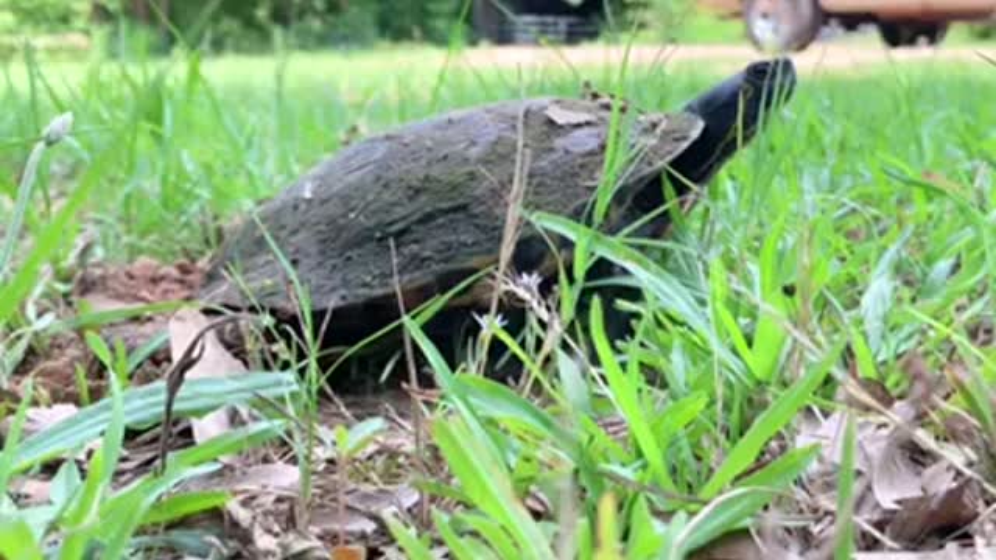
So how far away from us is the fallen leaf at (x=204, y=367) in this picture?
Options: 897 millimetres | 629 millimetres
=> 897 millimetres
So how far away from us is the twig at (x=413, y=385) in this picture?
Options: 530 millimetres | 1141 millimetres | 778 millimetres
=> 778 millimetres
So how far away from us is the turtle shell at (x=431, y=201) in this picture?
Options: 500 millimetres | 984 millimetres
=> 984 millimetres
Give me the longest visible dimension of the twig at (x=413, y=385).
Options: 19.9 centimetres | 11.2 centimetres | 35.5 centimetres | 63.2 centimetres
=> 11.2 centimetres
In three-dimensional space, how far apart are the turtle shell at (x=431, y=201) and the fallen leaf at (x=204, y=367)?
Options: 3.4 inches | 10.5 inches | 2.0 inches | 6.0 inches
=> 6.0 inches
